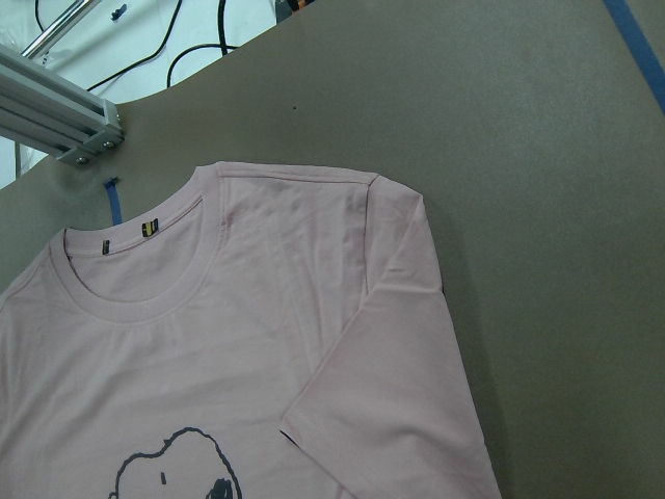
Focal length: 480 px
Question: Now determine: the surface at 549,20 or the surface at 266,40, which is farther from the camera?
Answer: The surface at 266,40 is the farther one.

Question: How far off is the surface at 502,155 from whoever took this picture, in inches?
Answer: 11.8 inches.

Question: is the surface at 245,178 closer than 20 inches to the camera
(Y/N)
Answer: Y

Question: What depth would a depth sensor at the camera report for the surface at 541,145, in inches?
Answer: Its depth is about 11.5 inches.

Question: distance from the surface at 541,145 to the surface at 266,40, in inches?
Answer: 9.1 inches

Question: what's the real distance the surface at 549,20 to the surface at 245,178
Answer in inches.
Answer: It's about 9.2 inches.

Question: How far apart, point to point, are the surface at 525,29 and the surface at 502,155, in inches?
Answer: It comes to 3.3 inches.

